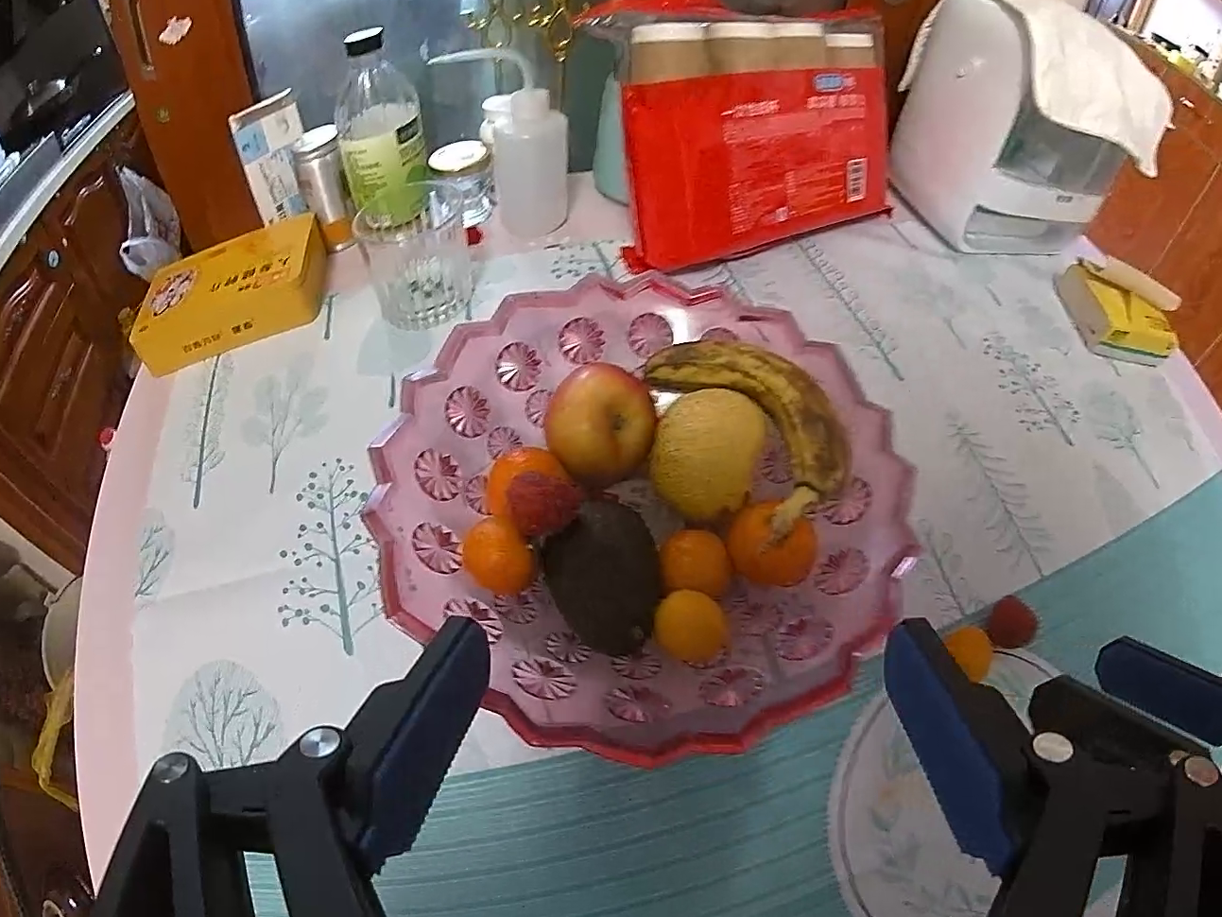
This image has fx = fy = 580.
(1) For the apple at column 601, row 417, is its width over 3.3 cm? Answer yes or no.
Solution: yes
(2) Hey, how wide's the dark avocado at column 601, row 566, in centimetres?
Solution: 5 cm
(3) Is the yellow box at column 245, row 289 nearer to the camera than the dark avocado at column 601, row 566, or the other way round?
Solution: the dark avocado
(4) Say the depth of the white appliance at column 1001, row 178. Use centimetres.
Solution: 44 cm
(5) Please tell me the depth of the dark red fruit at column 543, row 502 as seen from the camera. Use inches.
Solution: 10 in
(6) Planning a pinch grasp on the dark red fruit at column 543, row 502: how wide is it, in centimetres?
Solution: 3 cm
